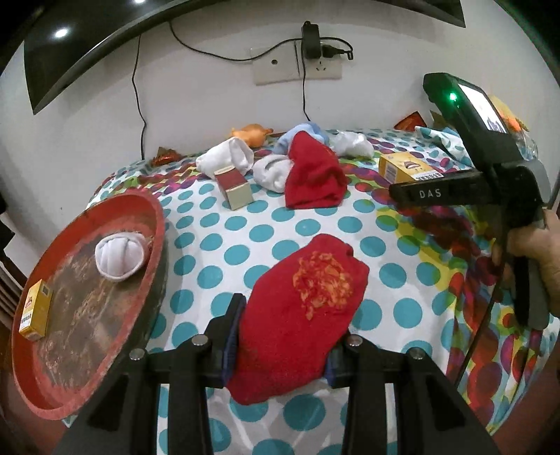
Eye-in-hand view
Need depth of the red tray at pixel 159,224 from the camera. approximately 18.0 centimetres
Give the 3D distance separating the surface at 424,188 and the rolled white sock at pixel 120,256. approximately 27.1 centimetres
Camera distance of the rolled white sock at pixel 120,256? approximately 16.6 centimetres
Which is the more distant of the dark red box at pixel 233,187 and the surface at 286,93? the surface at 286,93
